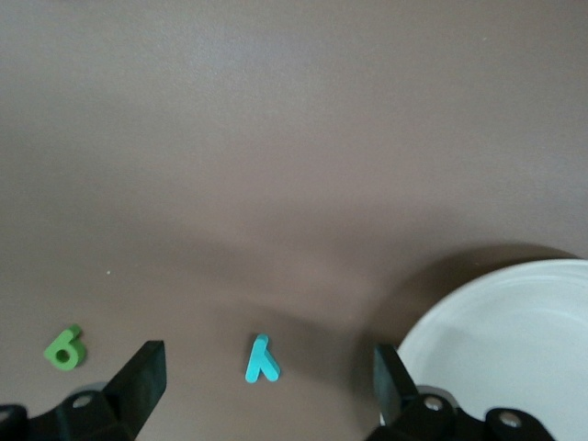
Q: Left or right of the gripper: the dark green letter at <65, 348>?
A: Left.
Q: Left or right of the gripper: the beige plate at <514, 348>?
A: Right.
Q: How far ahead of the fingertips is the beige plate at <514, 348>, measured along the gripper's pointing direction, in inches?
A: About 2.3 inches.
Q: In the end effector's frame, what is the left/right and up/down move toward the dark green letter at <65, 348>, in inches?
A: 6.2 inches to the left and 1.7 inches down.
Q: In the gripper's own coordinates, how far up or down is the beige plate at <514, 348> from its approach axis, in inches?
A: 1.2 inches down.
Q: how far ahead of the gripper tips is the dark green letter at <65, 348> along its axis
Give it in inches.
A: About 3.6 inches.
